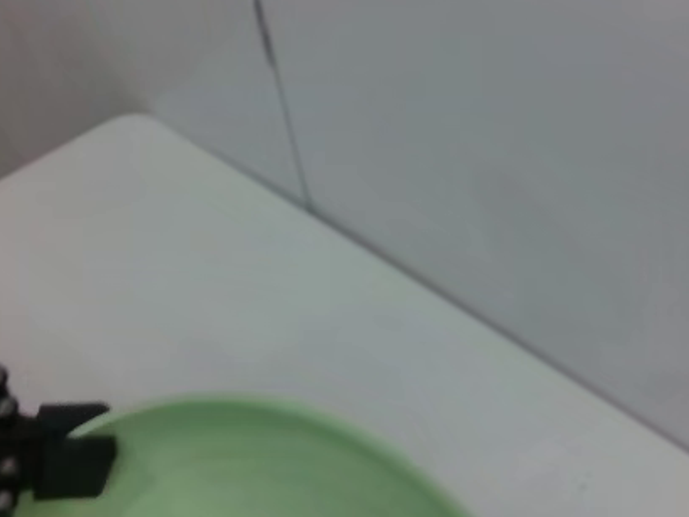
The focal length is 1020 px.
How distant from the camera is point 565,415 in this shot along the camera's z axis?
0.53 m

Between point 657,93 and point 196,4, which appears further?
point 196,4

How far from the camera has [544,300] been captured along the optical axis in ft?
1.76

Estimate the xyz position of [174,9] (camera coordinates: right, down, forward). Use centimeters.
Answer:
(-11.1, -16.3, 67.5)

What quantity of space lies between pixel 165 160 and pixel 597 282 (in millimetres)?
369

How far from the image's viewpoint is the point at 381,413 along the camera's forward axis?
55.0 centimetres

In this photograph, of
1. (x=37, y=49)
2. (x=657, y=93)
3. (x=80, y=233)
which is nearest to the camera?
(x=657, y=93)

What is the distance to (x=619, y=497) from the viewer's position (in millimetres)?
490

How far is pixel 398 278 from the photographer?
2.035 feet

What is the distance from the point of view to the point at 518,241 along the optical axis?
524mm

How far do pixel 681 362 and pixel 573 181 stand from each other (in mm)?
102

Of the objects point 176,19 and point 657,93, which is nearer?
point 657,93

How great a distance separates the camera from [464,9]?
455 mm

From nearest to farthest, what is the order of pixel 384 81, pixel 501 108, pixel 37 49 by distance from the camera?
pixel 501 108 < pixel 384 81 < pixel 37 49

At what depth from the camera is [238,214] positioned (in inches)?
27.23

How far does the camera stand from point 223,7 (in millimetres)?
625

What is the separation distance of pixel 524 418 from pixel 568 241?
0.10 metres

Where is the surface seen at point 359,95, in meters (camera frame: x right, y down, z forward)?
(0.008, -0.091, 0.563)

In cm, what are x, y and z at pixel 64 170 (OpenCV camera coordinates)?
(-20.2, -6.4, 75.9)

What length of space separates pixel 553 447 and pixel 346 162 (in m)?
0.21

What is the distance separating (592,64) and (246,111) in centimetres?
31.7

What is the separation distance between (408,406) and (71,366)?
20.4 centimetres

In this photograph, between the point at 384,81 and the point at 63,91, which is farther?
the point at 63,91
